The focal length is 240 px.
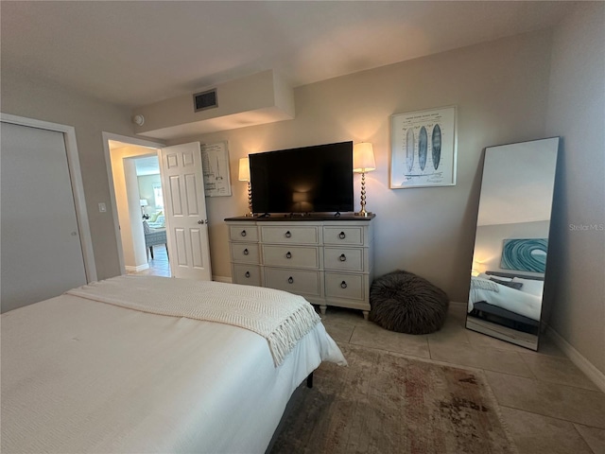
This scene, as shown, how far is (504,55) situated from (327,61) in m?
1.52

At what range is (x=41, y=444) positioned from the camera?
0.59 m

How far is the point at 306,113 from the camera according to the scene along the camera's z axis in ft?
9.21

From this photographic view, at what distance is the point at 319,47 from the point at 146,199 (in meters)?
9.63

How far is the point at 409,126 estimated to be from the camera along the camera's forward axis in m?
2.43

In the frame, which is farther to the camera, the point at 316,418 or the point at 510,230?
the point at 510,230

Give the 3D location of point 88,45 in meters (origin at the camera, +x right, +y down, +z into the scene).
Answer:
(-1.70, -1.43, 1.94)

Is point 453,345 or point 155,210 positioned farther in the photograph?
point 155,210

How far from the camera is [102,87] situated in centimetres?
261

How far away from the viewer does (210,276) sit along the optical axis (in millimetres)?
3473

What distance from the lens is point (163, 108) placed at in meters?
2.99

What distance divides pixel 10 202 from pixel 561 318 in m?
4.76

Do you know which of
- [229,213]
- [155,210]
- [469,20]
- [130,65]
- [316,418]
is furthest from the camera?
[155,210]

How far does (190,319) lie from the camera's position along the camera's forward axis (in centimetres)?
115

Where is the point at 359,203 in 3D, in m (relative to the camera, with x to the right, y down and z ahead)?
(0.64, -0.26, 2.73)

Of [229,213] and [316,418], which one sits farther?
[229,213]

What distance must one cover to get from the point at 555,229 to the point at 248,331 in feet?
8.07

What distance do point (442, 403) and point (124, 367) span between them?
163cm

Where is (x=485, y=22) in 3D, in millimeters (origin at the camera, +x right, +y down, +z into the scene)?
(1404, -1571, 1876)

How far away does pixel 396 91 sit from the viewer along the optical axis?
2.46 meters

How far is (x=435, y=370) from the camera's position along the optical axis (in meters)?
1.68

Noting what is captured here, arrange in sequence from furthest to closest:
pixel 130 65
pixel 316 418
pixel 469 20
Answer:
pixel 130 65 → pixel 469 20 → pixel 316 418

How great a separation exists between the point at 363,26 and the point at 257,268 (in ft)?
7.97
